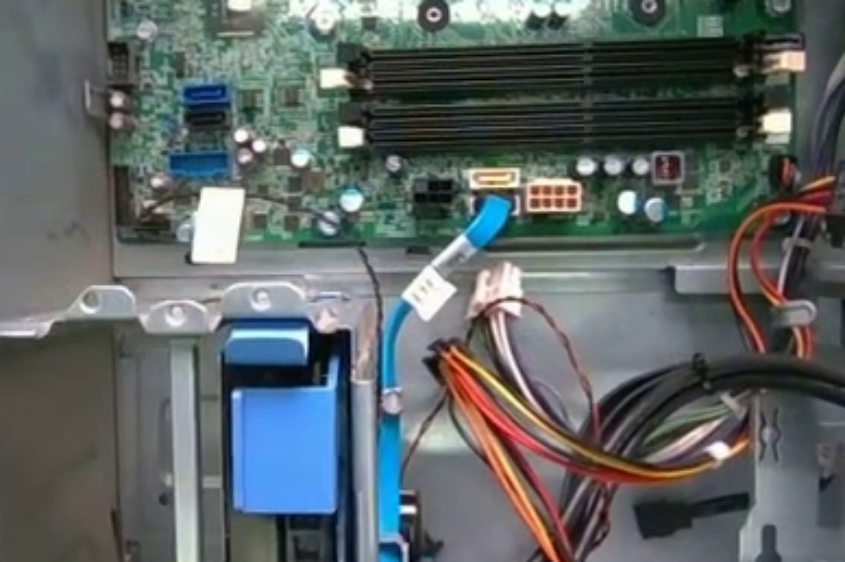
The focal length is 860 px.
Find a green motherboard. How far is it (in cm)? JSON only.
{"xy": [380, 20], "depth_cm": 31.1}
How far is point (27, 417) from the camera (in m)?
0.253
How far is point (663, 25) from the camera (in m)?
0.302
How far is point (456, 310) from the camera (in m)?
0.321
